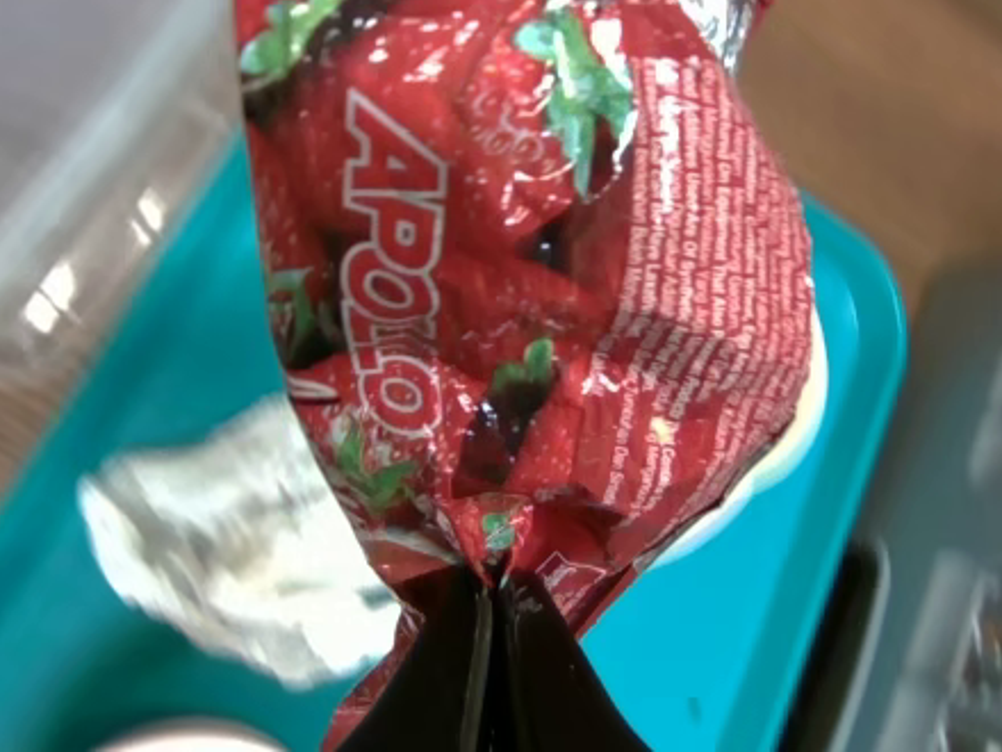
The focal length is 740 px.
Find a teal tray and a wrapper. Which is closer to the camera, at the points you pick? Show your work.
Teal tray: at (37, 668), depth: about 23.8 cm
Wrapper: at (534, 240), depth: about 8.9 cm
Comparison: 8.9 < 23.8
Closer: wrapper
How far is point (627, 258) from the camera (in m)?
0.090
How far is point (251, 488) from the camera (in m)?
0.253
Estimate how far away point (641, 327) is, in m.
0.091
